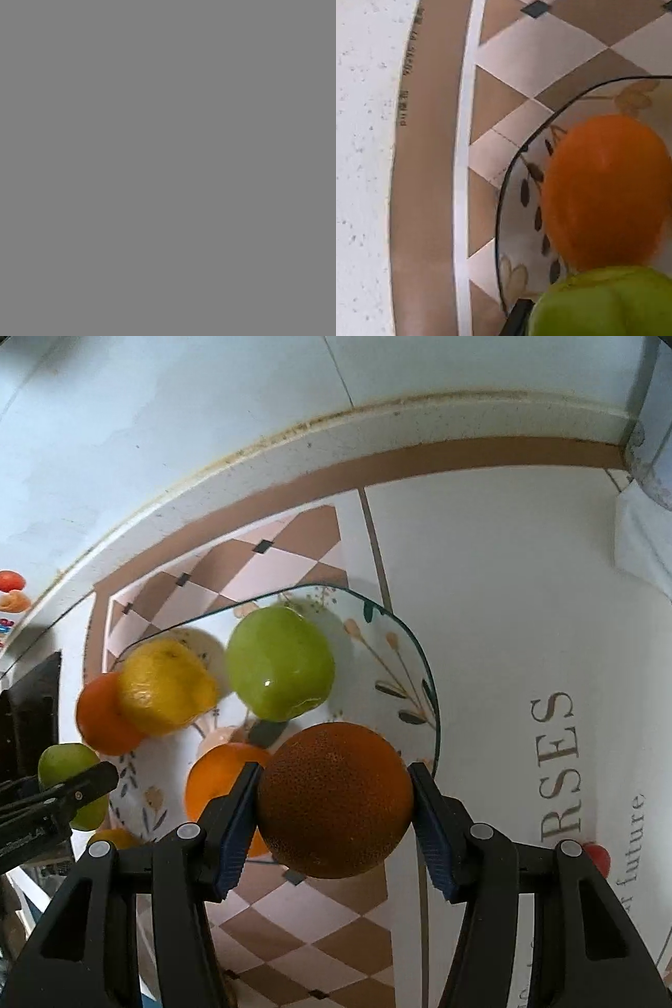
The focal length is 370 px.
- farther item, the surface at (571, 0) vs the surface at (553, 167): The surface at (571, 0).
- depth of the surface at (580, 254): 12.6 centimeters.
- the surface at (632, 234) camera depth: 12.0 centimeters.
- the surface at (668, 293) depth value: 8.2 centimeters.
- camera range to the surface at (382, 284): 21.1 centimeters.
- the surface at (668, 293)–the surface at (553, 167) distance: 6.3 centimeters.
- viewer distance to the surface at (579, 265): 12.9 centimeters.
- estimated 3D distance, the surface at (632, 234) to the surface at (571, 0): 15.4 centimeters.
